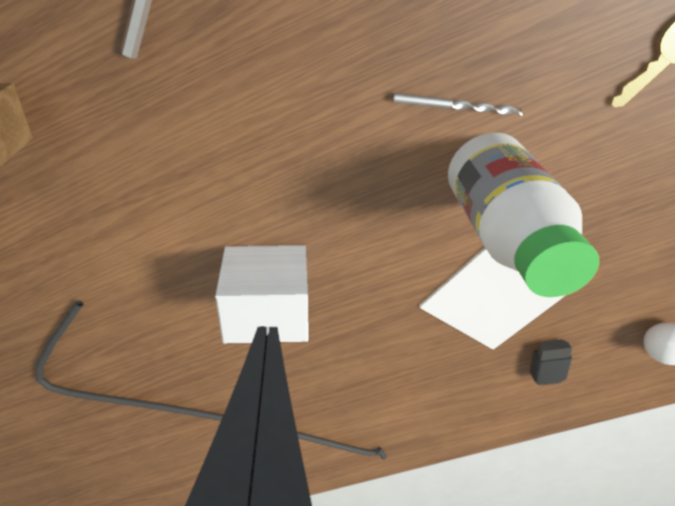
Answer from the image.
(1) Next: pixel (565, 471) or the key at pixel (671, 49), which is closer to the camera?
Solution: the key at pixel (671, 49)
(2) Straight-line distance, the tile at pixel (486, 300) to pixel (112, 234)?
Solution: around 25.7 centimetres
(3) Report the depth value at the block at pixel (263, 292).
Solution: around 26.6 centimetres
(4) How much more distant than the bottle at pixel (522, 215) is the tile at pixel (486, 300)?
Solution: around 12.9 centimetres
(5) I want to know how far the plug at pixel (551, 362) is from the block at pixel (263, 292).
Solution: around 23.8 centimetres
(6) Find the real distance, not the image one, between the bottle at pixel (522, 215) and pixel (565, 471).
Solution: around 215.3 centimetres
